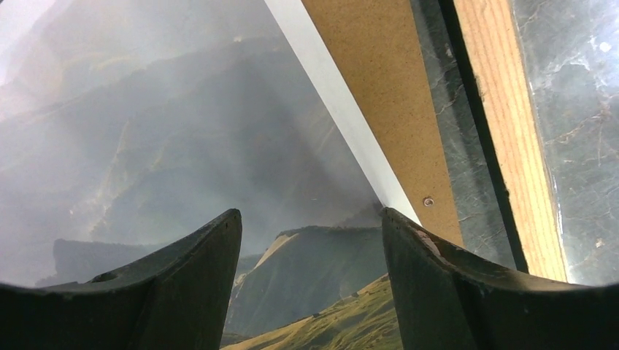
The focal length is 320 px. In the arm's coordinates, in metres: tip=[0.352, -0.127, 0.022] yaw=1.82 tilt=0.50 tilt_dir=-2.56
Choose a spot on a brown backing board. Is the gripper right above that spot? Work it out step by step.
Brown backing board: at (366, 27)
Where the gripper would land: (314, 204)
Error right in the picture ~ 0.020 m
Error up in the picture ~ 0.080 m
Picture right, in the arm's axes = (cos(yaw), sin(yaw)) = (cos(1.82), sin(1.82)) = (-0.247, 0.969)
Picture up, in the arm's axes = (-sin(yaw), cos(yaw)) = (-0.969, -0.247)
Move = error right * picture right + error up * picture up = 0.020 * (-0.247, 0.969) + 0.080 * (-0.969, -0.247) = (-0.082, 0.000) m
Goal = tip + move = (0.352, -0.127) + (-0.082, 0.000) = (0.270, -0.127) m
Length of the move = sqrt((-0.082)**2 + 0.000**2) = 0.082 m
Lined up (within 0.02 m)? 0.082 >= 0.02, so no
